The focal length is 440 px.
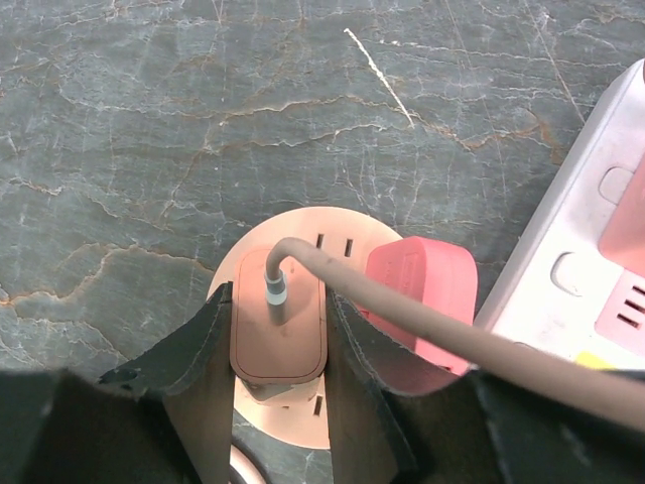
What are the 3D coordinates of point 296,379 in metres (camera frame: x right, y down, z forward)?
(-0.007, 0.037, 0.117)

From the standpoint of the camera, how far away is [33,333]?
0.716ft

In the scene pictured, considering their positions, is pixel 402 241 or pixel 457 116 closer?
pixel 402 241

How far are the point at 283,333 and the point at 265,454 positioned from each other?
11.0 cm

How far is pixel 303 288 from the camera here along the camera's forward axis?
127 mm

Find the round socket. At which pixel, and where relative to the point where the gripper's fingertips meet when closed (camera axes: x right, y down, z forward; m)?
(318,227), offset (0.012, -0.024, 0.043)

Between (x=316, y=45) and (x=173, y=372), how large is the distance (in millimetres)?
215

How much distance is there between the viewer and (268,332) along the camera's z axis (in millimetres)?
119

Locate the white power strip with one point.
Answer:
[565, 262]

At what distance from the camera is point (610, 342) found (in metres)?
0.174

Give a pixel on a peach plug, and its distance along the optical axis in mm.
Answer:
[278, 348], 117 mm

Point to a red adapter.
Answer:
(419,292)

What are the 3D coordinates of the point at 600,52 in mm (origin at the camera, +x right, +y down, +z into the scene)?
(140, -96, 231)

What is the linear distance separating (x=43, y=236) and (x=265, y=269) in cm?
17.7

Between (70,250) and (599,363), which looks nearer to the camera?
(599,363)

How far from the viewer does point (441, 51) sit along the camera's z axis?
0.237 metres

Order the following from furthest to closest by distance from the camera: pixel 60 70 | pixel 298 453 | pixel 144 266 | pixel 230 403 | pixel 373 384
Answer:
pixel 60 70
pixel 144 266
pixel 298 453
pixel 230 403
pixel 373 384

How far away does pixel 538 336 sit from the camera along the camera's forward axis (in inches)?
6.94

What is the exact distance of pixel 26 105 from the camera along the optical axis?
247 mm

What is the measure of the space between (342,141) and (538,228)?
101mm

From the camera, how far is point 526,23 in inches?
9.35
